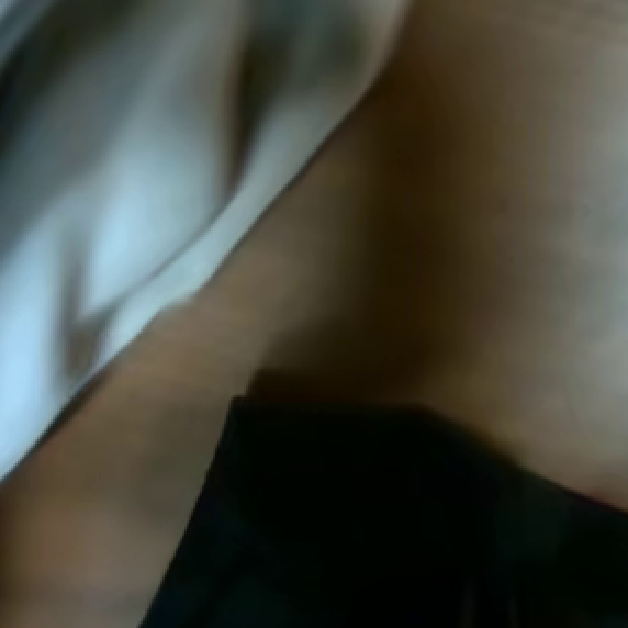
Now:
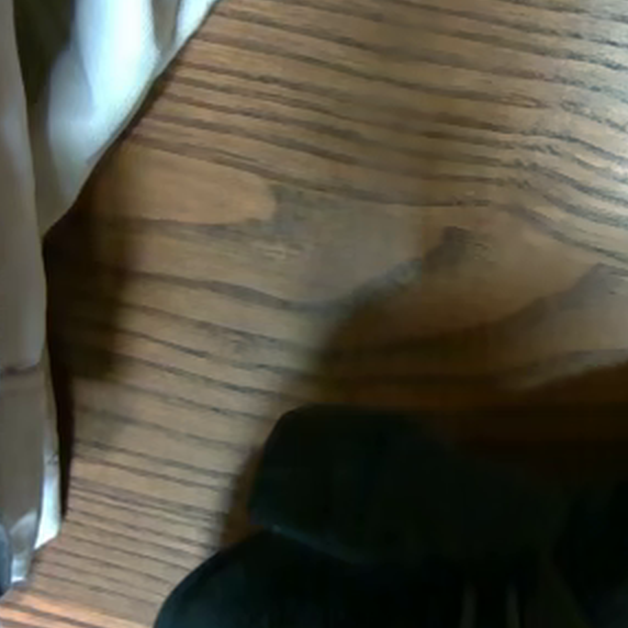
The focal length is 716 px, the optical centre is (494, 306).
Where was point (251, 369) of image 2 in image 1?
out of view
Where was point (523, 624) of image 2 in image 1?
on the gripper
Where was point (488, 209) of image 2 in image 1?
hidden
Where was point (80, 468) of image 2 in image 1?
out of view
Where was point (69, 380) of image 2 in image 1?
out of view
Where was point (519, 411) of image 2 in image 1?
out of view
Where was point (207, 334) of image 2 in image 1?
out of view
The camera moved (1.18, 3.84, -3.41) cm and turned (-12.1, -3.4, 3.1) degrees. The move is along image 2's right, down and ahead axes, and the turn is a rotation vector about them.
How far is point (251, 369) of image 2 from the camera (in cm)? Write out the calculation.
Same point in image 1: out of view, so can't triangulate
Estimated depth ≈ 15.7 cm
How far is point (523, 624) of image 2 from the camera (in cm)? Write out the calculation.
Same point in image 1: it moves with the camera, so can't triangulate
Estimated depth ≈ 6.6 cm
